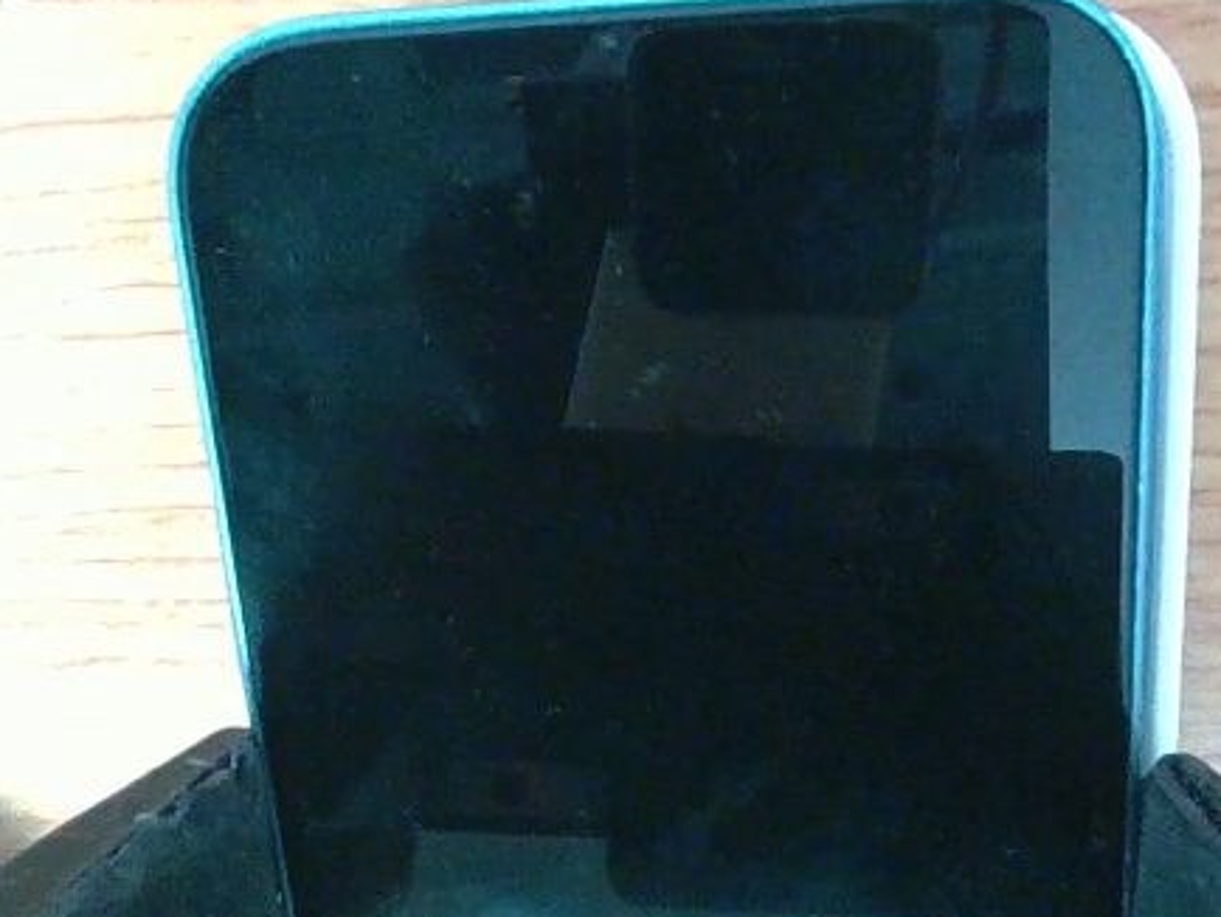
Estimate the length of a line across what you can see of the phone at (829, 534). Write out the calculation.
Real size ≈ 8.4 cm
Edge pixels: (223, 534), (1185, 534)
Size in pixels = 1185 - 223 = 962 px
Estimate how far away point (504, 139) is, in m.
0.079
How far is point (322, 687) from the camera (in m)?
0.088
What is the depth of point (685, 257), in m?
0.080
